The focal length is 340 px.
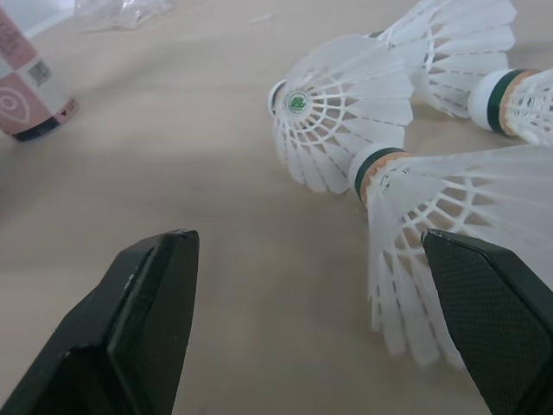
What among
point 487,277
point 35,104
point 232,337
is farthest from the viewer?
point 35,104

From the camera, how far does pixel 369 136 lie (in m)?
0.149

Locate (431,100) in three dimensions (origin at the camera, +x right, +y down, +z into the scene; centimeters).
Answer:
(7.2, -5.1, 15.8)

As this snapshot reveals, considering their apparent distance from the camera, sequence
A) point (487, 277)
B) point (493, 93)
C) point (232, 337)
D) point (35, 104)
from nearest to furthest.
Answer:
point (487, 277)
point (232, 337)
point (493, 93)
point (35, 104)

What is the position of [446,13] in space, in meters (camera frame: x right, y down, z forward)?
(0.077, -0.090, 0.155)

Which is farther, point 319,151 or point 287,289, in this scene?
point 319,151

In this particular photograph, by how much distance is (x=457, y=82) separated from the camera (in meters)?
0.153

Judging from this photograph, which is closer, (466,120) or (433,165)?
(433,165)

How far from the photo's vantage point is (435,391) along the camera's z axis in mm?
84

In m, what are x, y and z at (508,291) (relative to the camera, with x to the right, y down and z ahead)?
(0.044, 0.016, 0.064)

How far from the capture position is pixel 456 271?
3.26 inches

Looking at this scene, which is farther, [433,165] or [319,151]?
[319,151]

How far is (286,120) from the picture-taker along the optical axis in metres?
0.169

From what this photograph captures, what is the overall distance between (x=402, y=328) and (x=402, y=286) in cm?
1.4

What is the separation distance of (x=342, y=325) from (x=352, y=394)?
0.066 ft

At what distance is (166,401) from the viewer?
0.067 metres

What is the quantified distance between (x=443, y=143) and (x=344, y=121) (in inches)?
1.84

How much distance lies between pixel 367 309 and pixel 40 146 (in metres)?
0.302

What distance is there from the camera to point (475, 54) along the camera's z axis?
151 millimetres

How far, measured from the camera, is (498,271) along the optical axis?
68 millimetres

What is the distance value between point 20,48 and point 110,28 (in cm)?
27.8

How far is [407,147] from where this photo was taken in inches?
6.29
